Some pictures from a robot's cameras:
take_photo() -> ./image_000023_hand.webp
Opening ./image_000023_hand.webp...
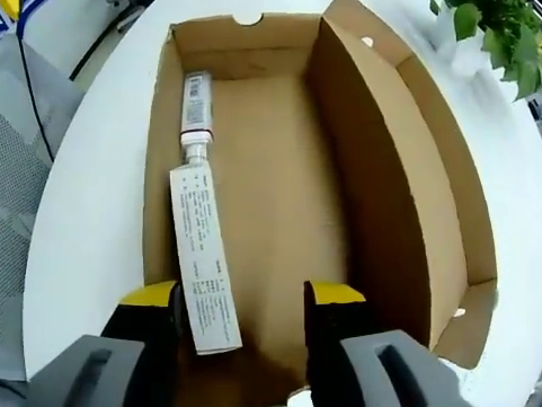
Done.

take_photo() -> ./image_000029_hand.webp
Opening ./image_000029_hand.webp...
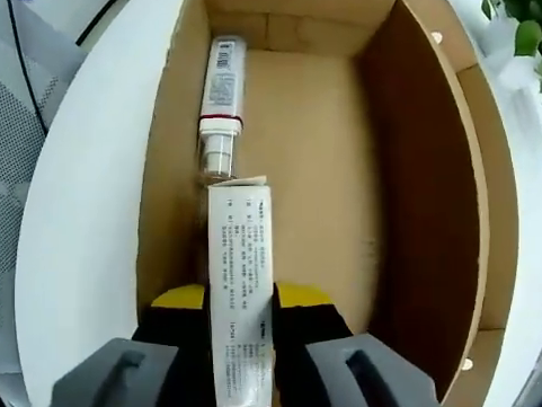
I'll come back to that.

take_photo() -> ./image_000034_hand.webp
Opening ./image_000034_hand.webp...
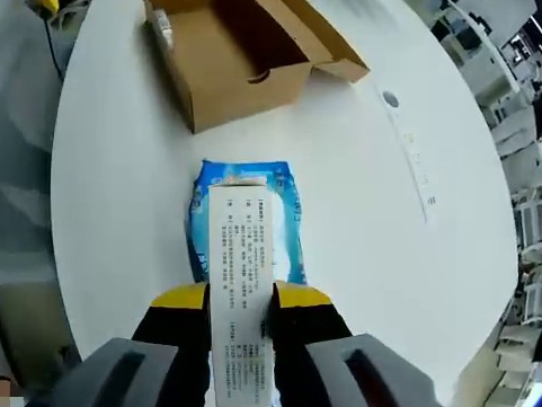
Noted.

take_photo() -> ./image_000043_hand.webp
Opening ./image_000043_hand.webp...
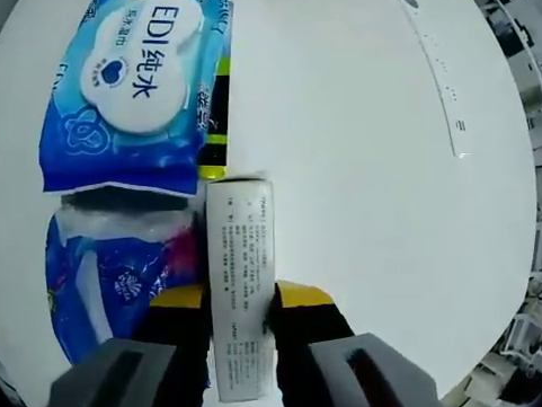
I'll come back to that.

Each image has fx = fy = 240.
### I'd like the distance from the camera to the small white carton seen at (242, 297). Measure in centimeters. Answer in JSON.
{"value_cm": 9.5}

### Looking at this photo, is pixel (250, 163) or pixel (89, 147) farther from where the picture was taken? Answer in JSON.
{"value": "pixel (250, 163)"}

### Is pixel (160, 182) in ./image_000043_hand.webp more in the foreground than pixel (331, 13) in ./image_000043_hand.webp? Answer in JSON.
{"value": true}

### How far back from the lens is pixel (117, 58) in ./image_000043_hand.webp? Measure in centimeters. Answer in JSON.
{"value_cm": 10.1}

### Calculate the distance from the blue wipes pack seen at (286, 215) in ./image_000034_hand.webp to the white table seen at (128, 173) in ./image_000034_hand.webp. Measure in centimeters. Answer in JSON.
{"value_cm": 20.0}

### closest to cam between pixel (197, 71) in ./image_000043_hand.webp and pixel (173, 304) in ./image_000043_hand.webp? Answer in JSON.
{"value": "pixel (173, 304) in ./image_000043_hand.webp"}

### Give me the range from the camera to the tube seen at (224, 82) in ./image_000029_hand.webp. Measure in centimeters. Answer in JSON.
{"value_cm": 14.5}

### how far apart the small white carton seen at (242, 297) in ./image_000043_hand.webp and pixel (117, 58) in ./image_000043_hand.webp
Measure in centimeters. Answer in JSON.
{"value_cm": 15.0}

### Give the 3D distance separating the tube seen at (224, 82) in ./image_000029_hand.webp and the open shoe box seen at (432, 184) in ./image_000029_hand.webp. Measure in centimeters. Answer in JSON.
{"value_cm": 15.4}

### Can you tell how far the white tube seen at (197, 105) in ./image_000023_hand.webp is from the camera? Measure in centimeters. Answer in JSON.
{"value_cm": 20.0}

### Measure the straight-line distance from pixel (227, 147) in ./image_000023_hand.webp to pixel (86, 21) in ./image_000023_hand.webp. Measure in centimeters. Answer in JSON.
{"value_cm": 197.8}

